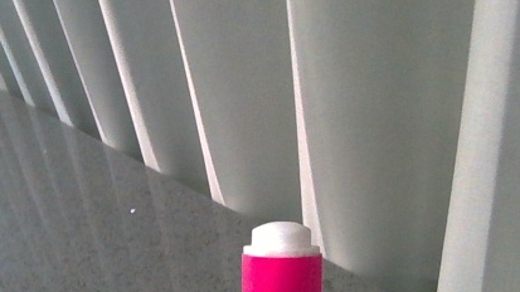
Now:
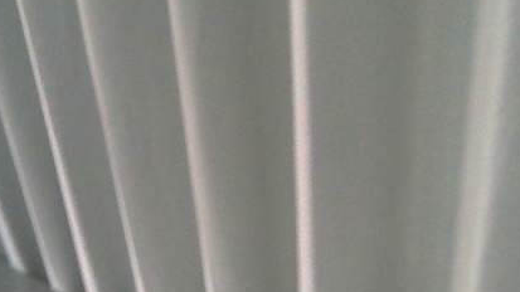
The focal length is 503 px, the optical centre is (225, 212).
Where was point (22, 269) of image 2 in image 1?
[70, 122]
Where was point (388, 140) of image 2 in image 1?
out of view
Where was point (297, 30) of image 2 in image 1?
out of view
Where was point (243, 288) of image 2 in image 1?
[355, 97]
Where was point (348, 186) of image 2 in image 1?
out of view
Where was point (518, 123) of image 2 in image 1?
out of view
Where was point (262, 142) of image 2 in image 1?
out of view
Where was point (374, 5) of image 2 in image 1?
out of view
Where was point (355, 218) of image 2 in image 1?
out of view
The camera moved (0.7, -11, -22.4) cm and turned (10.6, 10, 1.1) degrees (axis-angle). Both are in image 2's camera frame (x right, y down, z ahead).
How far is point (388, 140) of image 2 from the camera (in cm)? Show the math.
Match in image 1: out of view, so can't triangulate
Depth ≈ 43.1 cm
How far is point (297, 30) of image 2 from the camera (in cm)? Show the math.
Match in image 1: out of view, so can't triangulate
Depth ≈ 39.4 cm
